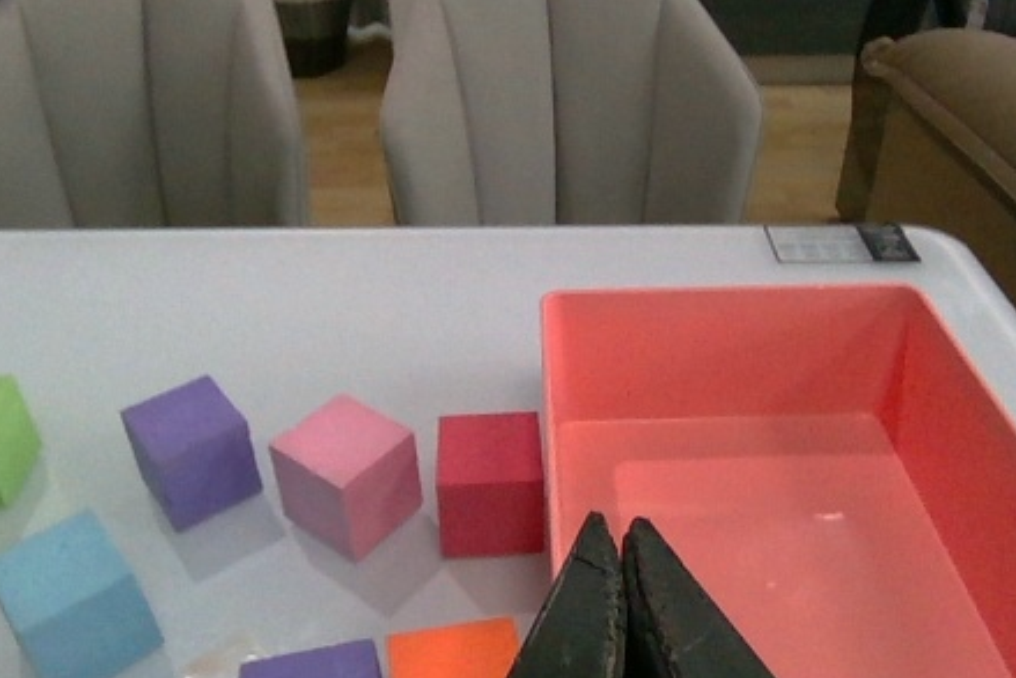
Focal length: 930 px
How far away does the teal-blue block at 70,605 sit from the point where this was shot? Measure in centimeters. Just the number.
44.0
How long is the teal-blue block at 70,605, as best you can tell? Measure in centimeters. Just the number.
8.4
